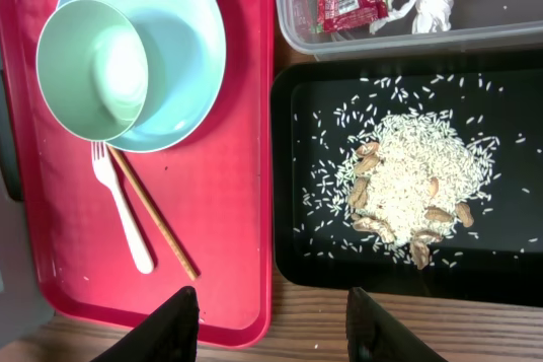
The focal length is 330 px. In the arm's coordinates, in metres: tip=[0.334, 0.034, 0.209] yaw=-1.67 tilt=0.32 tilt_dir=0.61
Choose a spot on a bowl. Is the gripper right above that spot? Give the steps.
Bowl: at (90, 54)
Spot straight below the gripper: (323, 177)
Gap right in the picture ≈ -0.236 m
Gap up in the picture ≈ 0.117 m
Picture right, in the arm's axes = (cos(yaw), sin(yaw)) = (cos(-1.67), sin(-1.67)) = (-0.099, -0.995)
Picture up, in the arm's axes = (-sin(yaw), cos(yaw)) = (0.995, -0.099)
Move = gap right × picture right + gap up × picture up = -0.236 × (-0.099, -0.995) + 0.117 × (0.995, -0.099) = (0.140, 0.223) m
Target = tip + move = (0.334, 0.034) + (0.140, 0.223) = (0.474, 0.257) m
Distance to move = √(0.140² + 0.223²) = 0.263 m
Lined up (within 0.02 m)? 0.263 ≥ 0.02, so no
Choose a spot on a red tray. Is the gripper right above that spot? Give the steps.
Red tray: at (210, 193)
Spot straight below the gripper: (323, 177)
Gap right in the picture ≈ -0.113 m
Gap up in the picture ≈ -0.021 m
Picture right, in the arm's axes = (cos(yaw), sin(yaw)) = (cos(-1.67), sin(-1.67)) = (-0.099, -0.995)
Picture up, in the arm's axes = (-sin(yaw), cos(yaw)) = (0.995, -0.099)
Move = gap right × picture right + gap up × picture up = -0.113 × (-0.099, -0.995) + (-0.021) × (0.995, -0.099) = (-0.010, 0.115) m
Target = tip + move = (0.334, 0.034) + (-0.010, 0.115) = (0.324, 0.149) m
Distance to move = √((-0.010)² + 0.115²) = 0.115 m
Lined up (within 0.02 m)? 0.115 ≥ 0.02, so no
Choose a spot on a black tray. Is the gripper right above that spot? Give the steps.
Black tray: at (539, 279)
Spot straight below the gripper: (323, 177)
Gap right in the picture ≈ 0.184 m
Gap up in the picture ≈ -0.079 m
Picture right, in the arm's axes = (cos(yaw), sin(yaw)) = (cos(-1.67), sin(-1.67)) = (-0.099, -0.995)
Picture up, in the arm's axes = (-sin(yaw), cos(yaw)) = (0.995, -0.099)
Move = gap right × picture right + gap up × picture up = 0.184 × (-0.099, -0.995) + (-0.079) × (0.995, -0.099) = (-0.097, -0.175) m
Target = tip + move = (0.334, 0.034) + (-0.097, -0.175) = (0.237, -0.141) m
Distance to move = √((-0.097)² + (-0.175)²) = 0.200 m
Lined up (within 0.02 m)? 0.200 ≥ 0.02, so no
